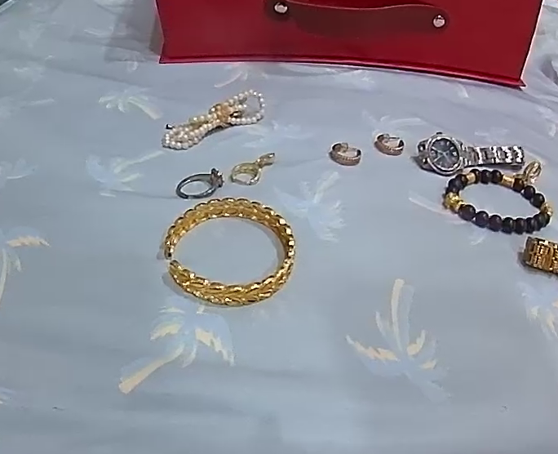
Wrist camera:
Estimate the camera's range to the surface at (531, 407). About 17.3 cm.
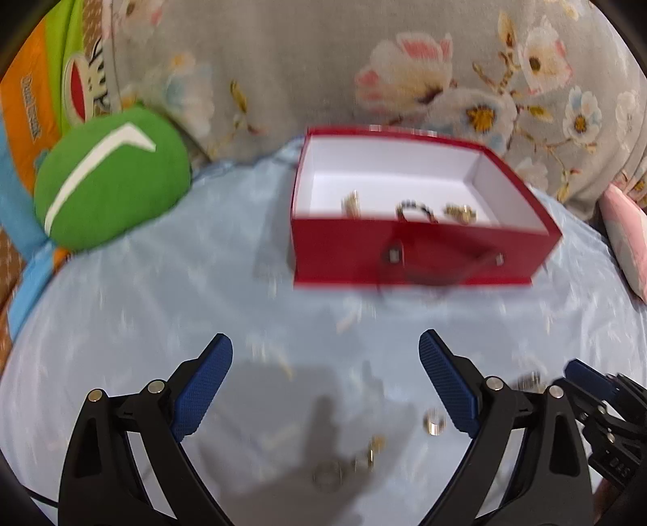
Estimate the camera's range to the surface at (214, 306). About 23.8 cm.
